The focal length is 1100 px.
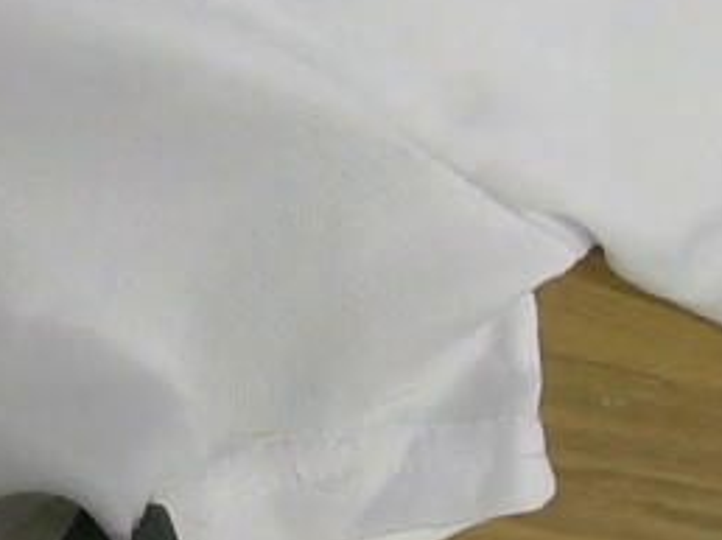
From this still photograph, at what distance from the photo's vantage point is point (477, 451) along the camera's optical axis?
7.66 inches

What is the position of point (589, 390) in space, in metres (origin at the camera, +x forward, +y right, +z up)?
(0.232, 0.045, -0.025)

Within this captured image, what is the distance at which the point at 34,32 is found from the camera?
13.6 centimetres

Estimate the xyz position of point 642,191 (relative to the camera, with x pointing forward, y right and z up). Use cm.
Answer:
(20.9, 4.9, 1.3)

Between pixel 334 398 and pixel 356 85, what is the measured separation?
0.05 meters

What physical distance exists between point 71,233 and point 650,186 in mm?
110

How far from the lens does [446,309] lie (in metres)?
0.18

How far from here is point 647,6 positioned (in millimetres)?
206

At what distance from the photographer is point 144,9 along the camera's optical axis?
146 millimetres

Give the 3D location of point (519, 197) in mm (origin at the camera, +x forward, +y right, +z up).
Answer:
(191, 25, 11)

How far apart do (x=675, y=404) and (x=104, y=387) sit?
0.14 meters

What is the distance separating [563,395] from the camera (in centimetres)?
22.7

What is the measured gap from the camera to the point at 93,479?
0.15 meters

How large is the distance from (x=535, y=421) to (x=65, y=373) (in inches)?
3.60

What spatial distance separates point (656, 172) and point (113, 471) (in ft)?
0.38

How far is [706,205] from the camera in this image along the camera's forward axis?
0.22m

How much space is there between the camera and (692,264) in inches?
8.71
